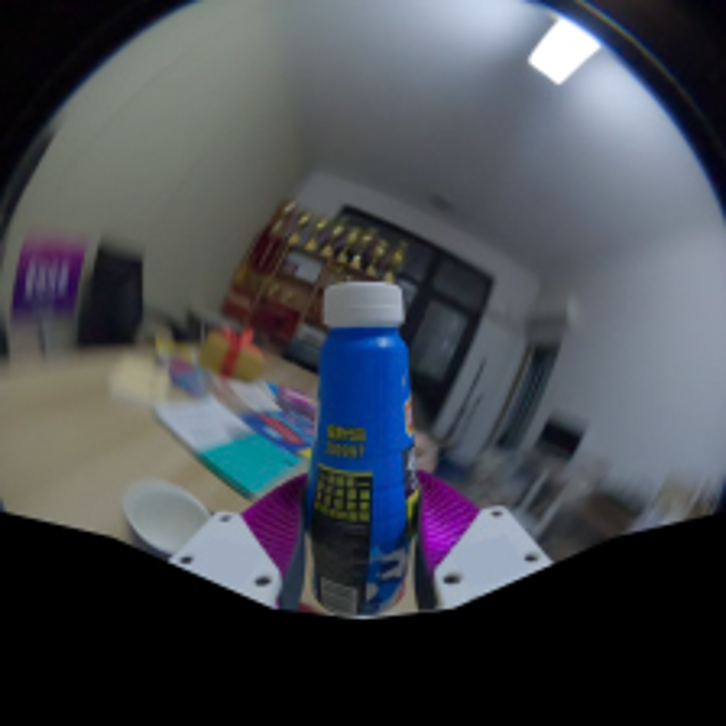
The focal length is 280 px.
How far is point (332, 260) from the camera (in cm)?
360.6
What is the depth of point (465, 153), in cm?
212.5
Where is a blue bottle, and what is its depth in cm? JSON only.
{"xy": [361, 494], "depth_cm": 9.6}
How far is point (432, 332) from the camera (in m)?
3.868
